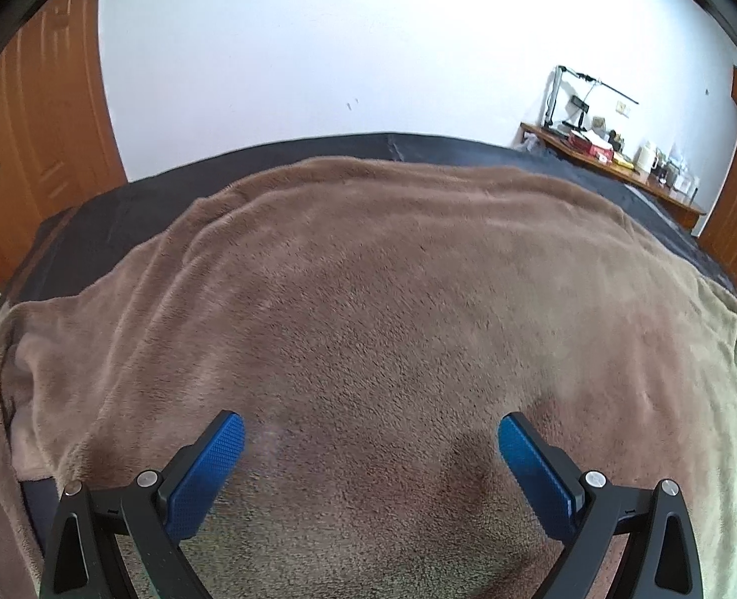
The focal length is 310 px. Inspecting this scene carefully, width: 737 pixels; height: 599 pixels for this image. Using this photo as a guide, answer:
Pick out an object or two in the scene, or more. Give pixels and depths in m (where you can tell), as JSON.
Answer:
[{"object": "large brown fleece garment", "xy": [375, 322], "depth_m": 0.148}, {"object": "black cover", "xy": [95, 222]}]

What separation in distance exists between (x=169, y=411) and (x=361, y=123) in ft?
4.873

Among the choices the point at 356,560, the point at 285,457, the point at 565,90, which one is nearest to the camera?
the point at 356,560

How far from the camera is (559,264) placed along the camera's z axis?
0.618 feet

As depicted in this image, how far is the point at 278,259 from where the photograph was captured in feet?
0.584

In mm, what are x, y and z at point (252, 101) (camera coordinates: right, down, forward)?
(-534, -931, 1139)

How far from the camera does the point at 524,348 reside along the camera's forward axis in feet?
0.456

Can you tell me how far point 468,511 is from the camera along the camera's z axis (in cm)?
8.9

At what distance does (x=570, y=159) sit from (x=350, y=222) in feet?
4.945

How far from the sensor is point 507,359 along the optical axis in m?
0.134

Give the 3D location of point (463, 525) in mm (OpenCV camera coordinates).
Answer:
(35, 81, 85)

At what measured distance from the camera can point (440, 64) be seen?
1.096m

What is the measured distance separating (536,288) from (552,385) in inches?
2.62

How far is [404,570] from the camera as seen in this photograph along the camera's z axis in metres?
0.073

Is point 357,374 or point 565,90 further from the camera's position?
point 565,90

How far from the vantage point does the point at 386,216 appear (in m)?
0.213

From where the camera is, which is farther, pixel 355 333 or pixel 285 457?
pixel 355 333

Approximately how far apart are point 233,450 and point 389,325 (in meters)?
0.090
